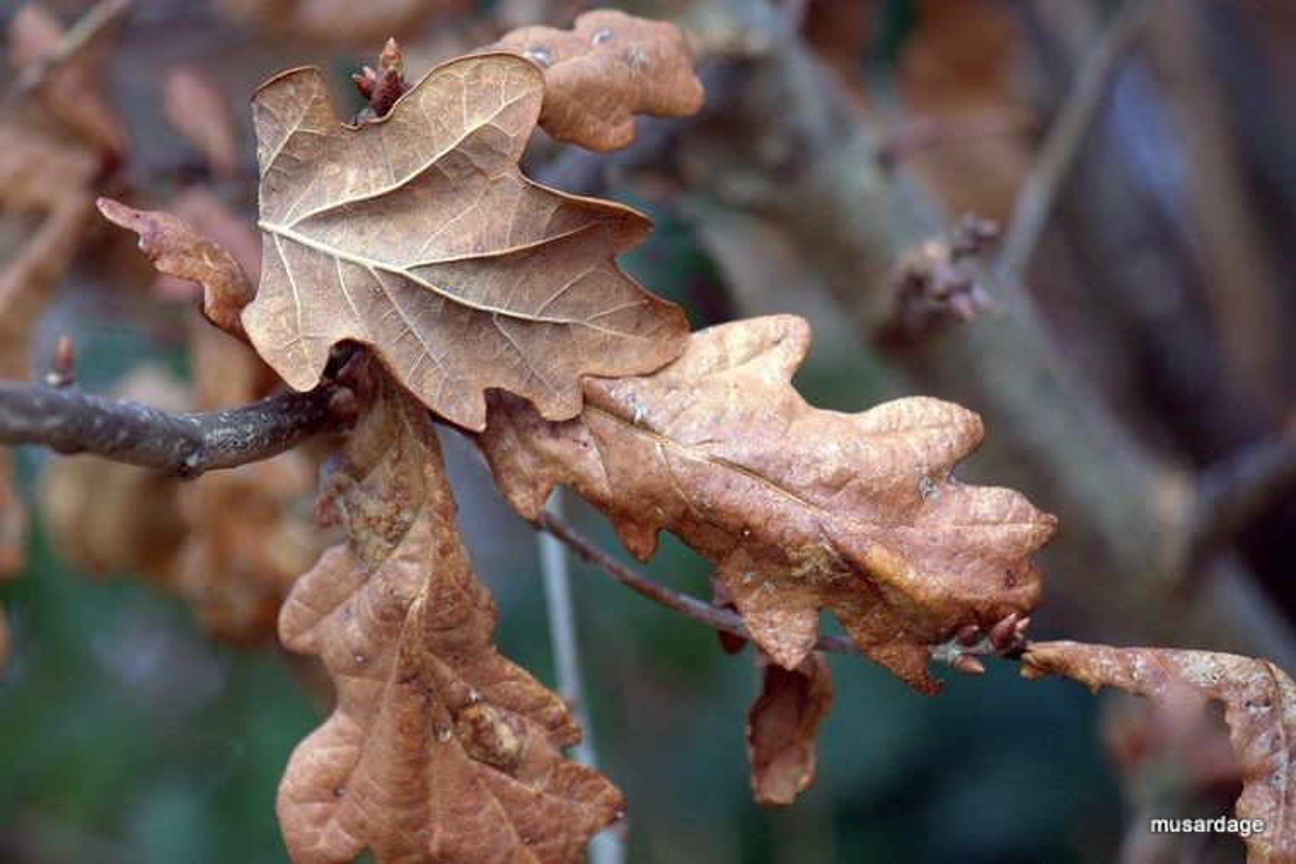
the dried oak leaf @ [792, 495] width, estimated ... 39 mm
the thin twig @ [730, 616] camera range ... 274 mm
